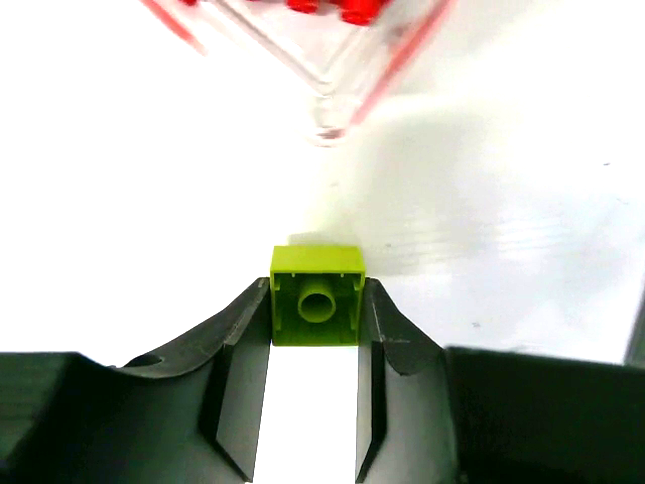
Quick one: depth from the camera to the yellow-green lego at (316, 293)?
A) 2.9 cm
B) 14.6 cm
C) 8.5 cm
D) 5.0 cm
B
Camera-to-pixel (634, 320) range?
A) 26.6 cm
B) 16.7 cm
B
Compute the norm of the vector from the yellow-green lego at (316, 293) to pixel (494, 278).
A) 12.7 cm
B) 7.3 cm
B
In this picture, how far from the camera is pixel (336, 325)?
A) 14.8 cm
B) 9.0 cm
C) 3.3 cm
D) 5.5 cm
A
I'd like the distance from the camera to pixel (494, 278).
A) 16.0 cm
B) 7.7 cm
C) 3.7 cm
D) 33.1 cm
A
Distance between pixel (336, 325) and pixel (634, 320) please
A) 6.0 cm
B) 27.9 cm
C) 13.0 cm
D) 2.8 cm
C
